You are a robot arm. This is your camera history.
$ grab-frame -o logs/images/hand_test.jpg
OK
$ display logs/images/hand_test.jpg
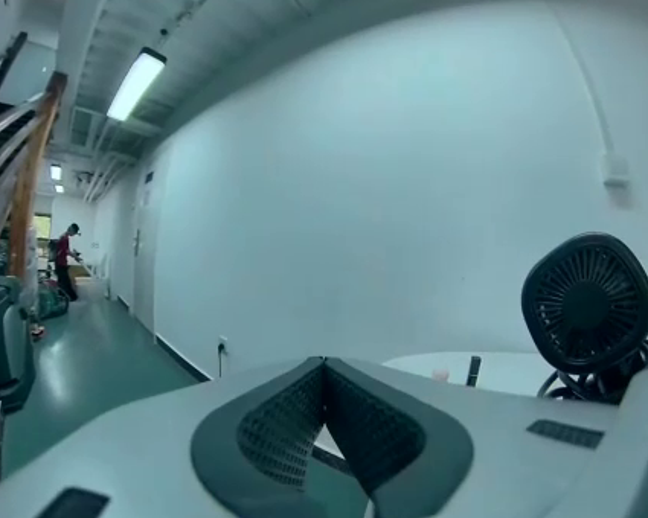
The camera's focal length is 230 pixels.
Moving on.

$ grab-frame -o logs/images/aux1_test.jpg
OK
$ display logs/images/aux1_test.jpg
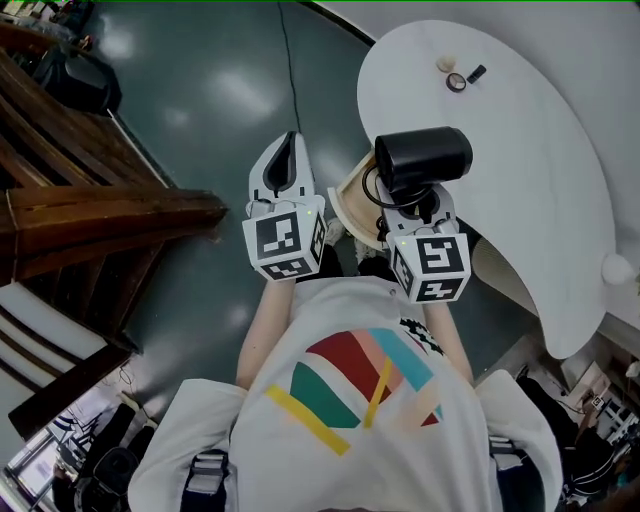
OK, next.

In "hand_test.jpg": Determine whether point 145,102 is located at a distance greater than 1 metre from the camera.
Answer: yes
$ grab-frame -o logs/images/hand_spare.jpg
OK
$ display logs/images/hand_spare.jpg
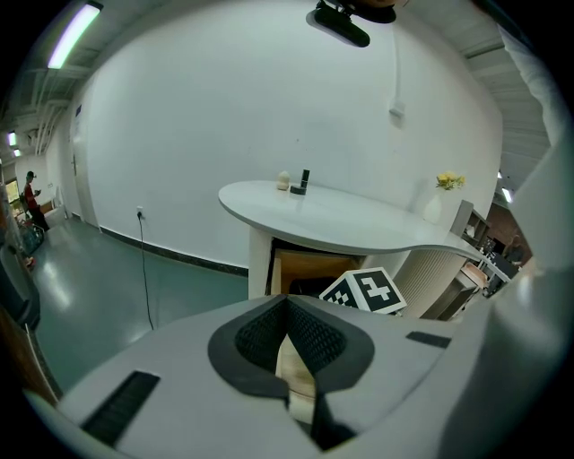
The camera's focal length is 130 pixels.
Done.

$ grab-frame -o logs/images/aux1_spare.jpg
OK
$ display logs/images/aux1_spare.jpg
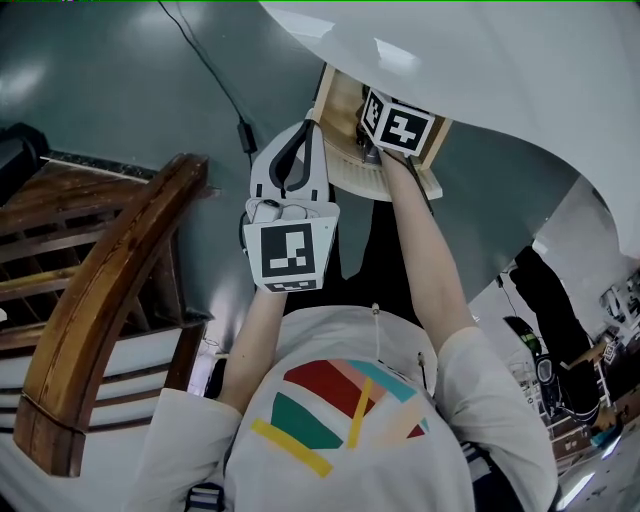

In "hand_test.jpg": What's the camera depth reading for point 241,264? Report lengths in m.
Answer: Point 241,264 sits about 1.24 metres away.
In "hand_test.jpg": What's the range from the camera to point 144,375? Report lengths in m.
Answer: Approximately 1.47 metres.
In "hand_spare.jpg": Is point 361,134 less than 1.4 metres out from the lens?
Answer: yes
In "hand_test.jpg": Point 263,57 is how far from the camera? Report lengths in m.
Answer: It's about 1.28 metres away.
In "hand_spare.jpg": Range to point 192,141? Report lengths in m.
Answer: Its depth is about 0.60 metres.
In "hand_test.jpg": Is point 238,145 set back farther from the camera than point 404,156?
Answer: yes
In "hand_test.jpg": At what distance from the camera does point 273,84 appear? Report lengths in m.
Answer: 1.19 metres or so.
